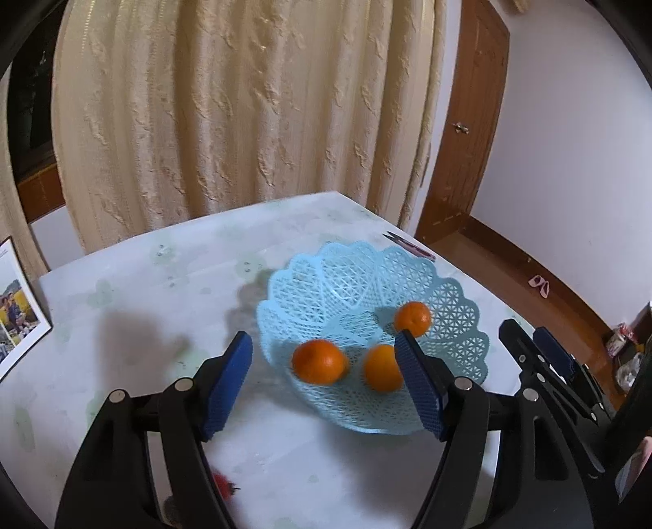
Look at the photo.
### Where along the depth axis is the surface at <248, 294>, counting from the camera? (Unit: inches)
About 11.3 inches from the camera.

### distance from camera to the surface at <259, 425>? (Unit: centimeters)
The depth is 17.2 centimeters.

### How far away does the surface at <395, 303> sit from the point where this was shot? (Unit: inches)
The surface at <395, 303> sits about 11.2 inches away.

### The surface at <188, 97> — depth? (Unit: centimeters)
It's 37.8 centimeters away.

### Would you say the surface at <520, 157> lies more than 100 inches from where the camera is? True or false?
False

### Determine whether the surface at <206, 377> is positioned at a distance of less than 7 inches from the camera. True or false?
True

